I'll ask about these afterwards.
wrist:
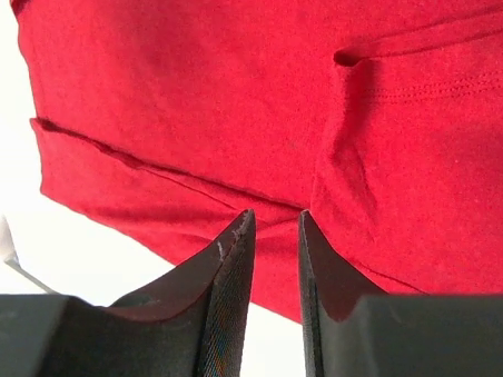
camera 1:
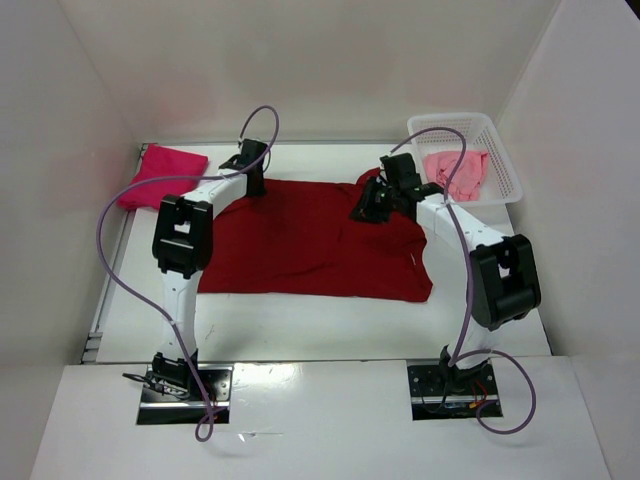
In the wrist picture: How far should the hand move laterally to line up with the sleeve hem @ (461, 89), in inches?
right: 3.4 inches
